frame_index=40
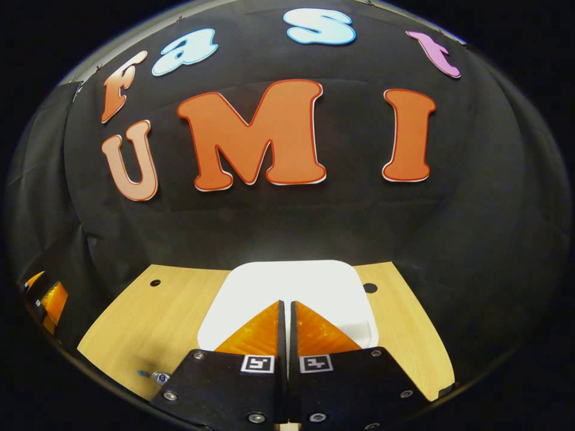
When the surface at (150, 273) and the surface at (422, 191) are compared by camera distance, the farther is the surface at (150, 273).
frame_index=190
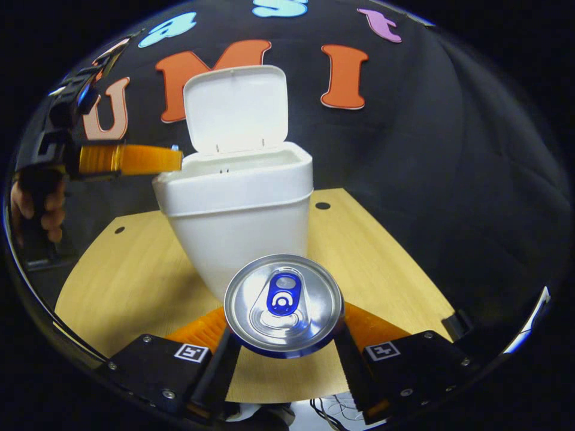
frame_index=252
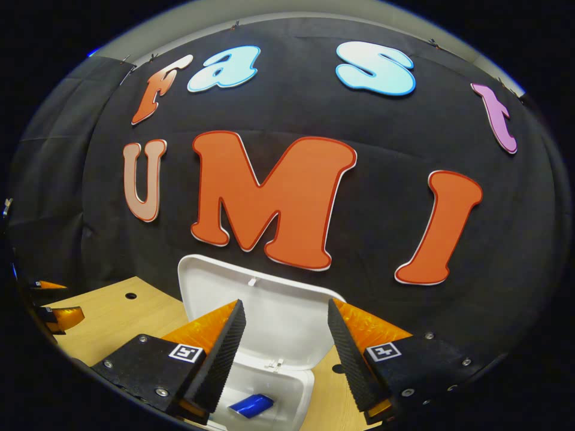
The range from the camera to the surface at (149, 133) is 41.2 cm.
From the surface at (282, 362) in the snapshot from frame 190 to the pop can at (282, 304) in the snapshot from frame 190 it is 24.8 cm.
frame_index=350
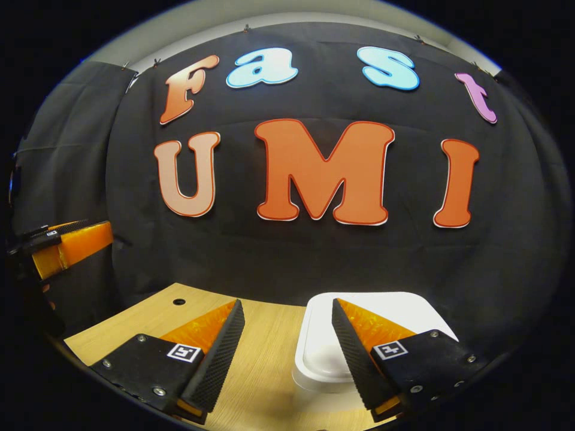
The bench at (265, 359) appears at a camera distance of 34.6 cm.
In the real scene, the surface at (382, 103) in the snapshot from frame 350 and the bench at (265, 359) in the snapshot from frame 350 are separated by 77.7 cm, point to point.
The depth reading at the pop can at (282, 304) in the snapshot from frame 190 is 9.9 cm.
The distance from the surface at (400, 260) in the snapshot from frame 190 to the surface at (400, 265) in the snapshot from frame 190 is 2.1 cm.
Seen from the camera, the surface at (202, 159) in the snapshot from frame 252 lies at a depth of 37.7 cm.
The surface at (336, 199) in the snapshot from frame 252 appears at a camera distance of 33.1 cm.
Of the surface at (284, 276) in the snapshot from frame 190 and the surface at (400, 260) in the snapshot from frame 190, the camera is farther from the surface at (400, 260) in the snapshot from frame 190.
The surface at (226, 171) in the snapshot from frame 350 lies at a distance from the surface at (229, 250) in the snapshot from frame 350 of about 27.4 cm.
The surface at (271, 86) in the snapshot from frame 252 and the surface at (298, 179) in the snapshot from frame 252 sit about 23.5 cm from each other.
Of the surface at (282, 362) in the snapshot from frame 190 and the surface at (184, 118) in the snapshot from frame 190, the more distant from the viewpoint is the surface at (184, 118) in the snapshot from frame 190.
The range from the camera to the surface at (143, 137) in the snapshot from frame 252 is 42.2 cm.
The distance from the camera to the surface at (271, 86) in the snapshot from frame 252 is 30.8 cm.
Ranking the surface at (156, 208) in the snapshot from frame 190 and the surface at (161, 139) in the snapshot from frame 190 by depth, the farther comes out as the surface at (156, 208) in the snapshot from frame 190.
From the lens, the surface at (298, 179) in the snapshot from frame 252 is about 33.7 cm away.
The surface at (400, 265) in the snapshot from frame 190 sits 39.5 cm from the camera.
